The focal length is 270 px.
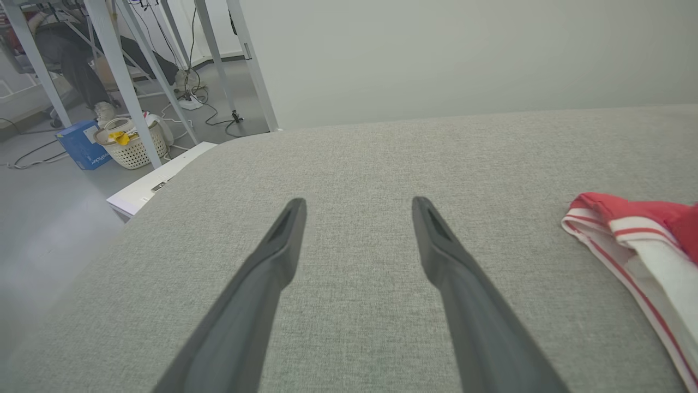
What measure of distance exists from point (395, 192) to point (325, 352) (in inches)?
5.69

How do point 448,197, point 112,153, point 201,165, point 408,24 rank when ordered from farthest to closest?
point 112,153, point 408,24, point 201,165, point 448,197

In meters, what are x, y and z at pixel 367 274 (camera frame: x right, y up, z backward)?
(0.013, -0.060, -0.189)

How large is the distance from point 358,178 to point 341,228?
69 millimetres

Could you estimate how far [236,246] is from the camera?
0.230 metres

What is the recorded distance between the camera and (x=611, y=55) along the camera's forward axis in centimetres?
44.0

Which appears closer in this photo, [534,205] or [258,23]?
[534,205]

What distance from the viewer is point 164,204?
306mm

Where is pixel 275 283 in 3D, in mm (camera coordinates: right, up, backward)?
(-21, -27, -77)

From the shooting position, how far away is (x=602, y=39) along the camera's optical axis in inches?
16.81

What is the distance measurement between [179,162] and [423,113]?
70.1cm

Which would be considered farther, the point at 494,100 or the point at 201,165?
the point at 494,100

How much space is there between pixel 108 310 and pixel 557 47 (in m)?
0.687

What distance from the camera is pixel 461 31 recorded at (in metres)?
0.450

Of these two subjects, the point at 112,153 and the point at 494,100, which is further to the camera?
the point at 112,153

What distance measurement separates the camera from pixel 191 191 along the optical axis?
315mm

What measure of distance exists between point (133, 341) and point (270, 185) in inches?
6.73

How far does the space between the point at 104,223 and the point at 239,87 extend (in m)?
1.254

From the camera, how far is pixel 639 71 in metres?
0.451

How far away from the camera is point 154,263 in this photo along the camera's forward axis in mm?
233

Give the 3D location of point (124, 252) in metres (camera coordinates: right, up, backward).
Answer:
(-0.221, -0.062, -0.254)

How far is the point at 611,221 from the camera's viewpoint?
16.3 cm

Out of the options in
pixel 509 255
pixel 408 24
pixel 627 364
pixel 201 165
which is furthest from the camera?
pixel 408 24
